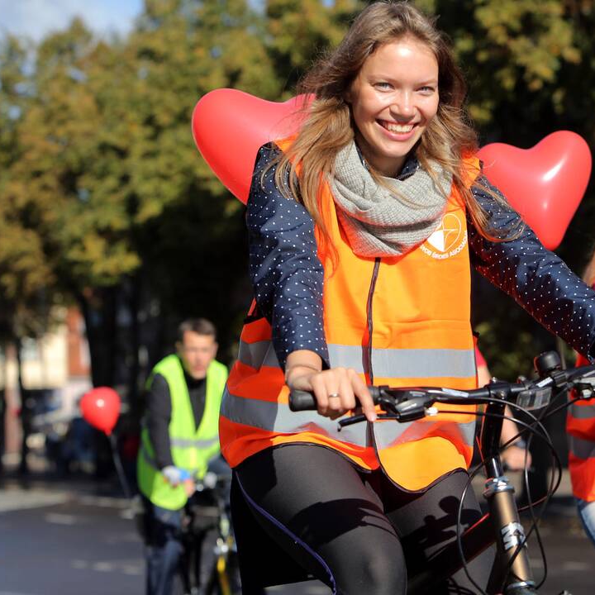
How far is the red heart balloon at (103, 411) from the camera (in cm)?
788.3
